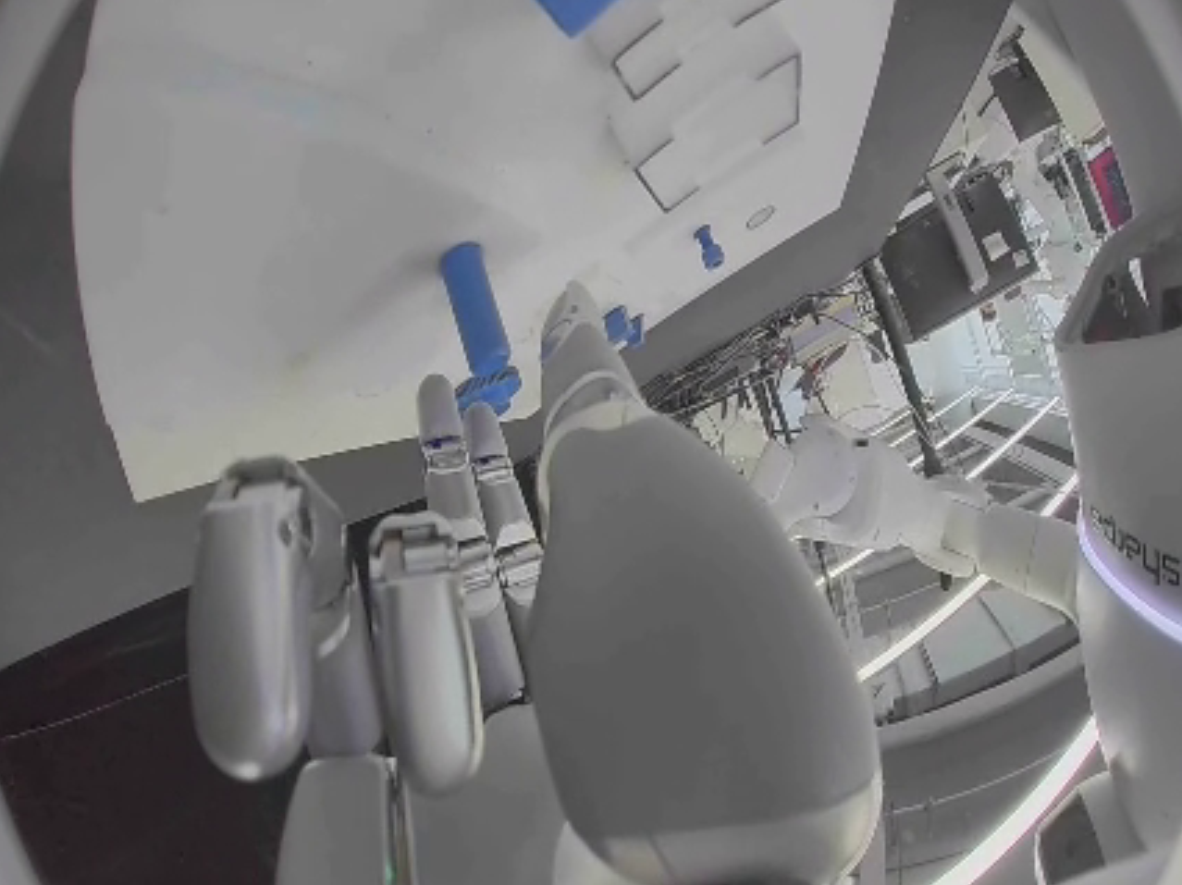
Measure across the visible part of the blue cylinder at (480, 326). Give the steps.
Real size: about 4.2 cm
Endpoints: (457, 248), (494, 373)
Size in pixels = sqrt((494 - 457)^2 + (373 - 248)^2) = 130 px
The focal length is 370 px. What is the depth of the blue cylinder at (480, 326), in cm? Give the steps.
Depth = focal length * real size / size in pixels = 370 * 4.2 / 130 = 12.0 cm
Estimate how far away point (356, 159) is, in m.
0.078
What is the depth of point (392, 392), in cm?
21.8
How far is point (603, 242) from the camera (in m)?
0.183
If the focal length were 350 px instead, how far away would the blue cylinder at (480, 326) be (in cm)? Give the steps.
Depth = focal length * real size / size in pixels = 350 * 4.2 / 130 = 11.3 cm
